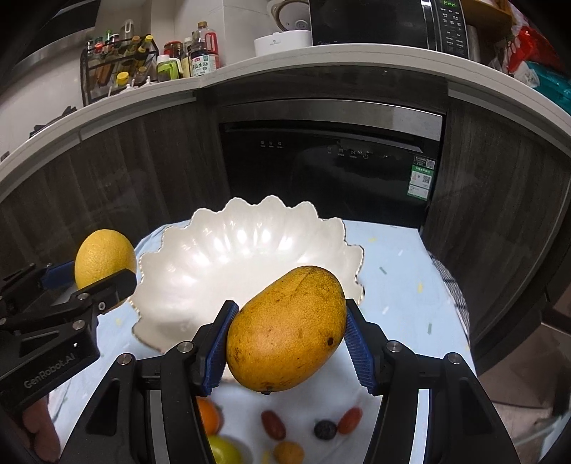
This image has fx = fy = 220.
i need the depth for the small dark round berry @ x=324, y=429
Reply in plain English.

Approximately 14.2 cm.

Please tell me the depth of the yellow-orange mango @ x=287, y=328 as seen from the camera. Reply in plain English.

Depth: 8.6 cm.

Compare the depth of the dark red date-like fruit @ x=273, y=425 and the spot at pixel x=275, y=183. Which is farther? Reply in plain English.

the spot at pixel x=275, y=183

Distance to the spot at pixel x=323, y=178 exceeds distance to the spot at pixel x=287, y=360 by how much? Reply in plain English.

41.6 cm farther.

is the spot at pixel x=316, y=409 more distant from the lens than the spot at pixel x=134, y=222
Answer yes or no.

No.

what is distance of the spot at pixel x=398, y=91 to the camera
Reply in plain English.

Looks like 28.5 cm.

Give me the range from the camera to the spot at pixel x=307, y=259. Reply in plain English.

31.3 cm or so.

distance from the dark red date-like fruit @ x=273, y=425 to the small dark round berry @ x=324, y=429? Reply in plain English.

Approximately 4.6 cm.

